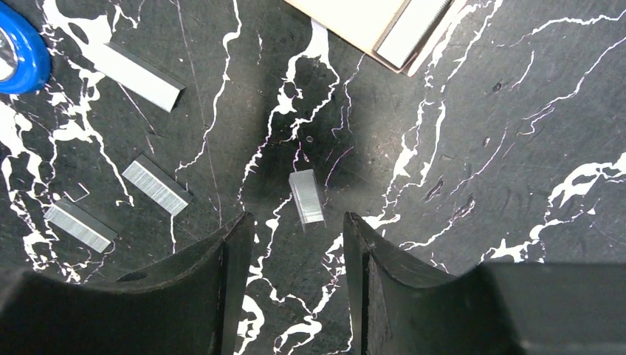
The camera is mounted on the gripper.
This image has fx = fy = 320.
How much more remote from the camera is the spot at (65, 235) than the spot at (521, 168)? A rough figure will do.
Around 3 cm
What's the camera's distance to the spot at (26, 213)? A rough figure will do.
Around 19 cm
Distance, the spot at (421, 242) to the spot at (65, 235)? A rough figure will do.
Around 21 cm
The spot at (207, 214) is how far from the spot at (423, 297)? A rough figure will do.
Around 16 cm
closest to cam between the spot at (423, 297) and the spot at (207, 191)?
The spot at (423, 297)
